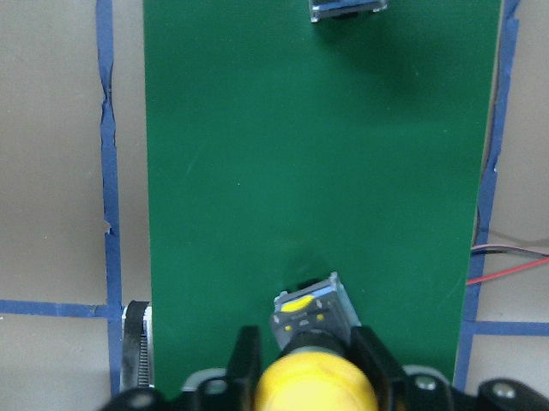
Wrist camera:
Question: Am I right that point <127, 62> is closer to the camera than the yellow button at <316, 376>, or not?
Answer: No

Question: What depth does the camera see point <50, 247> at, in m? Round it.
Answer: Approx. 0.26 m

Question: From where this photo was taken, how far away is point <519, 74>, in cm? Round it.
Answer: Approx. 23 cm

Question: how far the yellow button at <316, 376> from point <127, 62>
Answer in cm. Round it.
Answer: Approx. 21 cm

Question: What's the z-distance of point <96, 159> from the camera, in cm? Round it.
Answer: Approx. 25 cm

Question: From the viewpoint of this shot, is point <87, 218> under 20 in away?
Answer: Yes

